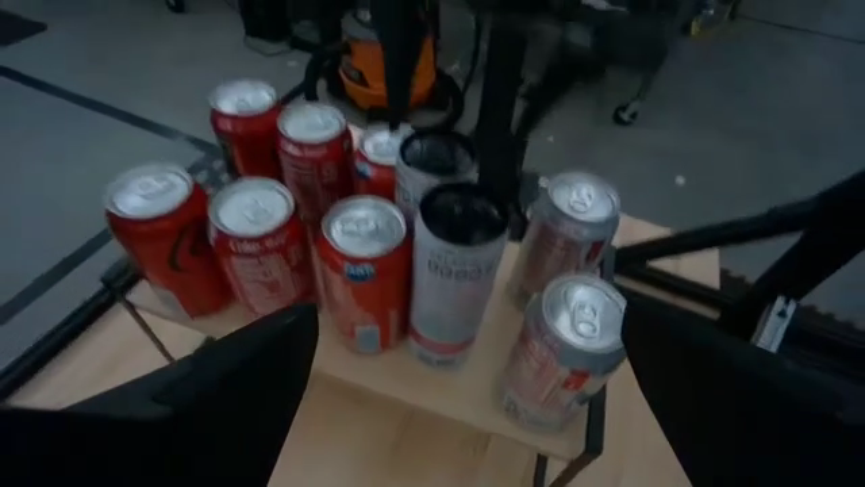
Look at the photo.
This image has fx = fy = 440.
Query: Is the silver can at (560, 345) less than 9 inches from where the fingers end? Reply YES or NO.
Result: YES
